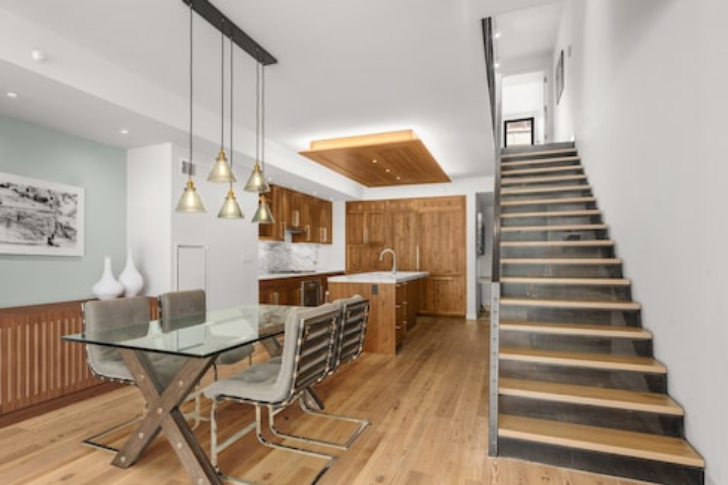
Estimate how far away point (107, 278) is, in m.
3.926
